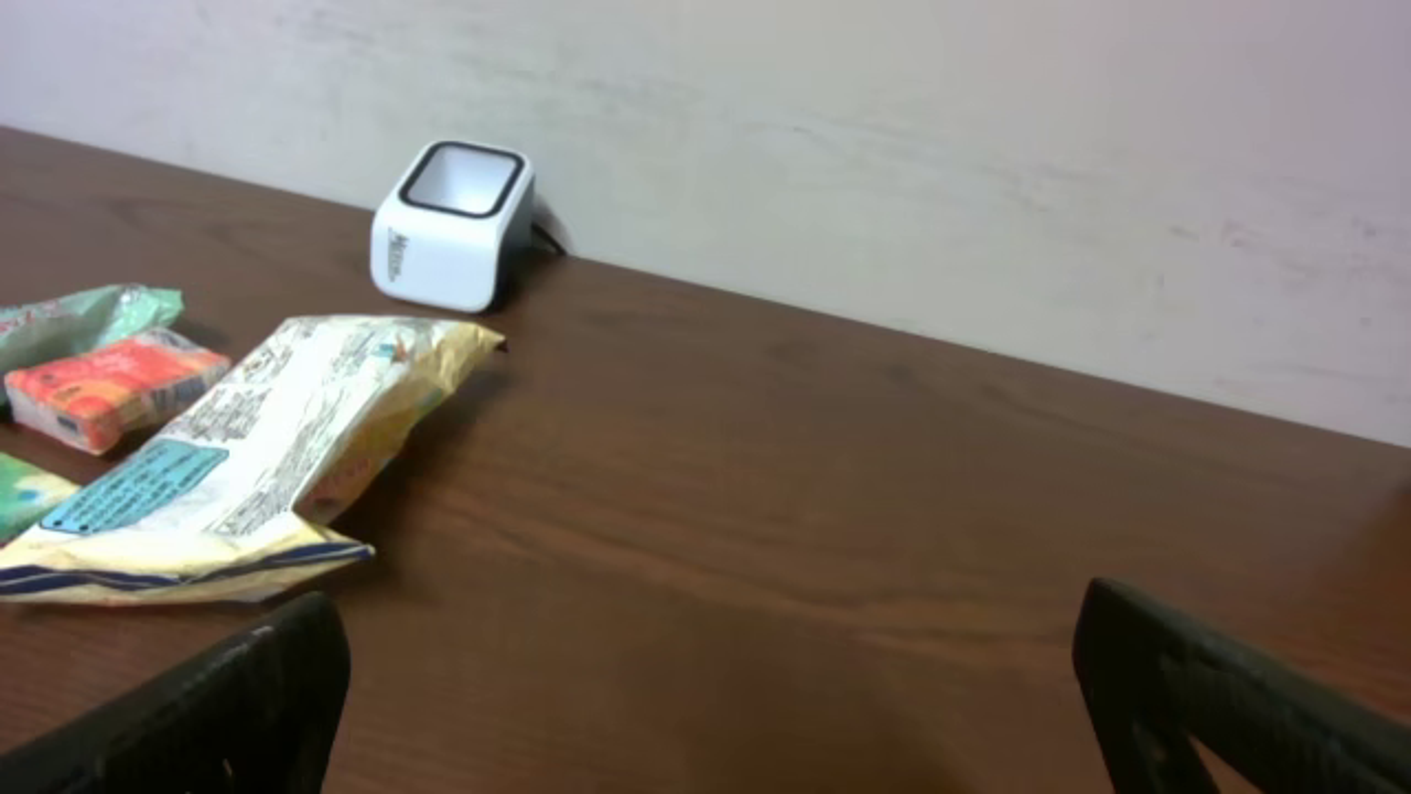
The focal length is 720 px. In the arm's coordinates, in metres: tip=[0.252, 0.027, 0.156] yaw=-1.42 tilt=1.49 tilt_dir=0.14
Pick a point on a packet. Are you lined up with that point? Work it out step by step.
Packet: pixel (192, 528)
Going straight down, the gripper lands: below the picture
Gap right in the picture ≈ -0.160 m
Gap up in the picture ≈ 0.123 m
Picture right, in the arm's axes = (cos(yaw), sin(yaw)) = (cos(-1.42), sin(-1.42)) = (0.150, -0.989)
Picture up, in the arm's axes = (-sin(yaw), cos(yaw)) = (0.989, 0.150)
Move = gap right × picture right + gap up × picture up = -0.160 × (0.150, -0.989) + 0.123 × (0.989, 0.150) = (0.098, 0.177) m
New position = tip + move = (0.252, 0.027) + (0.098, 0.177) = (0.350, 0.204) m
Distance to move = √(0.098² + 0.177²) = 0.202 m
Lined up (within 0.02 m)? 0.202 ≥ 0.02, so no
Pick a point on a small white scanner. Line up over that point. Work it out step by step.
Small white scanner: pixel (453, 219)
Going straight down, the gripper lands: below the picture
Gap right in the picture ≈ -0.159 m
Gap up in the picture ≈ 0.413 m
Picture right, in the arm's axes = (cos(yaw), sin(yaw)) = (cos(-1.42), sin(-1.42)) = (0.150, -0.989)
Picture up, in the arm's axes = (-sin(yaw), cos(yaw)) = (0.989, 0.150)
Move = gap right × picture right + gap up × picture up = -0.159 × (0.150, -0.989) + 0.413 × (0.989, 0.150) = (0.385, 0.219) m
New position = tip + move = (0.252, 0.027) + (0.385, 0.219) = (0.637, 0.246) m
Distance to move = √(0.385² + 0.219²) = 0.443 m
Lined up before the move (within 0.02 m)? 0.443 ≥ 0.02, so no
